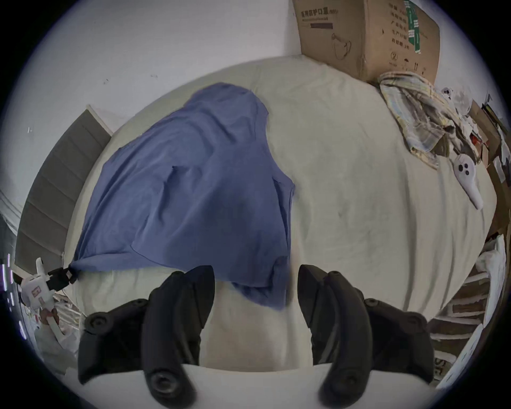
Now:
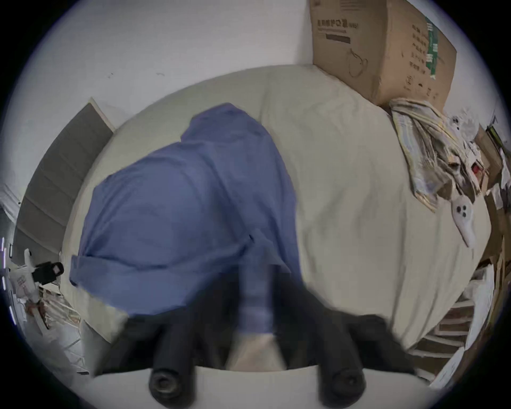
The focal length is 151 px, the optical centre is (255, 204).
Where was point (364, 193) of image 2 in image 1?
[357, 152]
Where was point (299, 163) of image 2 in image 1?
[285, 130]
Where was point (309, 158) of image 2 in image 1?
[297, 126]
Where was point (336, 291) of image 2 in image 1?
[338, 254]
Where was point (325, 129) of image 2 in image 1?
[312, 101]
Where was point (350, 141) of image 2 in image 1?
[338, 110]
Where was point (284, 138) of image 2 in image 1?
[271, 112]
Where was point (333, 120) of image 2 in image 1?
[320, 95]
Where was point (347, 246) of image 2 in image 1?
[344, 203]
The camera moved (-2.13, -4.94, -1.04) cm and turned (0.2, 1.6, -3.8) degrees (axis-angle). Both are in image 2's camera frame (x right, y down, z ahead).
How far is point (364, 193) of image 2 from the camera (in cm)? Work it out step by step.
Match in image 1: (357, 152)
Lens distortion: too large to triangulate
Depth by eye: about 20.0 cm
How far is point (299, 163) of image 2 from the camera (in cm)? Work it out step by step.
Match in image 1: (285, 130)
Lens distortion: too large to triangulate
Depth by eye: about 24.3 cm
